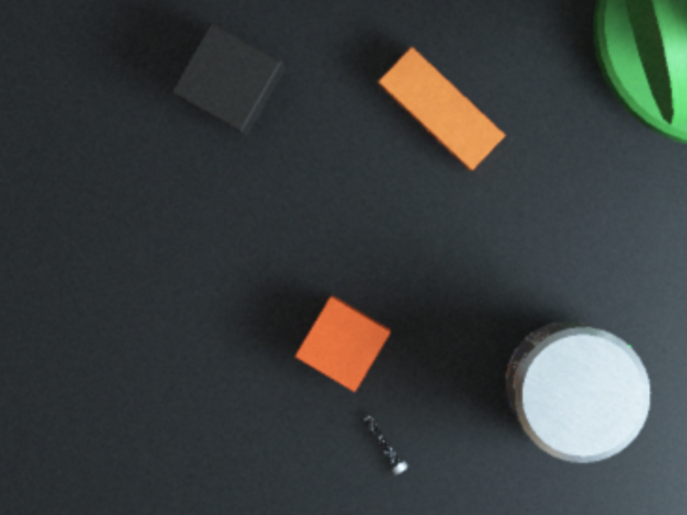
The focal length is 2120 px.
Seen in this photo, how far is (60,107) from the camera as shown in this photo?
1.272m

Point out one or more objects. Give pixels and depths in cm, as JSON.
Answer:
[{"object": "can", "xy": [577, 390], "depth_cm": 115.4}, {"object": "block", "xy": [441, 109], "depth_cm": 123.8}, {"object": "cube", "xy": [342, 344], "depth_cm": 122.8}]

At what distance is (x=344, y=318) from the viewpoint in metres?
1.228

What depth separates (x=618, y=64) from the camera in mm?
1228

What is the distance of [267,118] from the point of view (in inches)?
49.95
